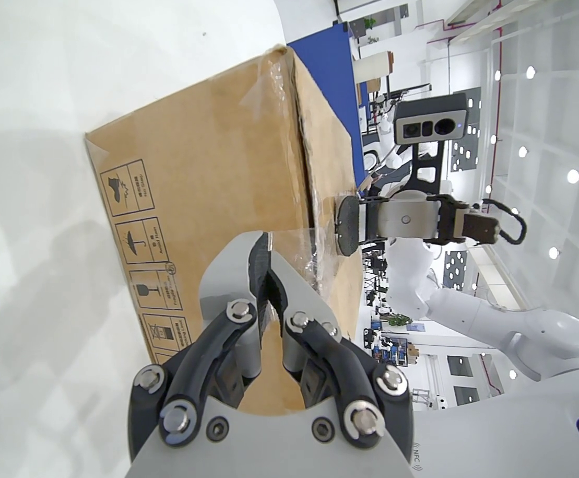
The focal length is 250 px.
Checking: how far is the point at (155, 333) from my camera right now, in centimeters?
19.4cm
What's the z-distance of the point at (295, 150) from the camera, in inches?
5.2in
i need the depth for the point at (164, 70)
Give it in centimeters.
25.7cm
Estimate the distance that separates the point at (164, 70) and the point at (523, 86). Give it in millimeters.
7626mm
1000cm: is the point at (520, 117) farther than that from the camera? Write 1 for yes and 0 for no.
0
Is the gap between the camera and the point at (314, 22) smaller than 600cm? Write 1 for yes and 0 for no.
1
